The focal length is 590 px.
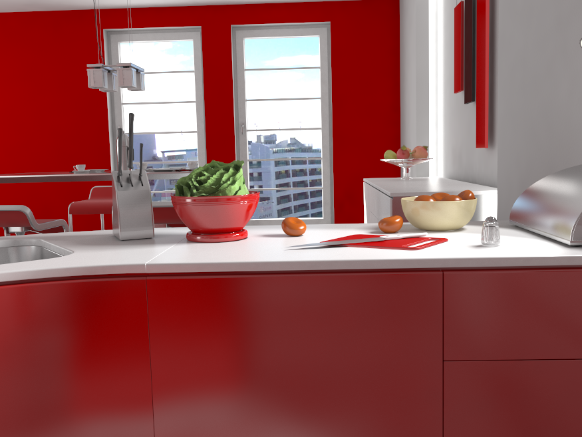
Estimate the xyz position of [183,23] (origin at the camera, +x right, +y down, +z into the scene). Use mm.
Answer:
(-1079, -1965, 5947)

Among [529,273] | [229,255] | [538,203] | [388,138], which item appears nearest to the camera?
[529,273]

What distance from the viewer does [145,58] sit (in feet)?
20.1

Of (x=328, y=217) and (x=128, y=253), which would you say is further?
(x=328, y=217)

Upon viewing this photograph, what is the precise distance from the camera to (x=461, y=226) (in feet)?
5.11

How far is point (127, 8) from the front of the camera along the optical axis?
5.95 m

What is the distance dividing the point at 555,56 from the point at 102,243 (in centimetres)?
165

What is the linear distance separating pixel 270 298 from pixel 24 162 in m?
5.72

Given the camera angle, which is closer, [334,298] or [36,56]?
[334,298]

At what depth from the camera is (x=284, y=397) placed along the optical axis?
4.00ft

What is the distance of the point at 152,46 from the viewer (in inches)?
240

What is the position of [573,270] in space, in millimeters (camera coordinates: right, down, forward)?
(560, 103, 1166)

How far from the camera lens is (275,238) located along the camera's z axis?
59.5 inches

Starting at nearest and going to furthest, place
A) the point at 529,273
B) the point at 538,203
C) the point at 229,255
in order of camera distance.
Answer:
1. the point at 529,273
2. the point at 229,255
3. the point at 538,203

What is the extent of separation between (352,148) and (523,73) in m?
3.63

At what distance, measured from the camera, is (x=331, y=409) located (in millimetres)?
1219

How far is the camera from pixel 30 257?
1639 mm

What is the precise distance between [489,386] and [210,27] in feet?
17.7

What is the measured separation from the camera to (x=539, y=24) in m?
2.20

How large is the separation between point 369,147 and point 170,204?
3.24 metres

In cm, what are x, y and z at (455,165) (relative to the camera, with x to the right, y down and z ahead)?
(126, -40, 452)

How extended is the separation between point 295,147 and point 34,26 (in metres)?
2.92

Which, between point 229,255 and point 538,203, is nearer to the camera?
point 229,255
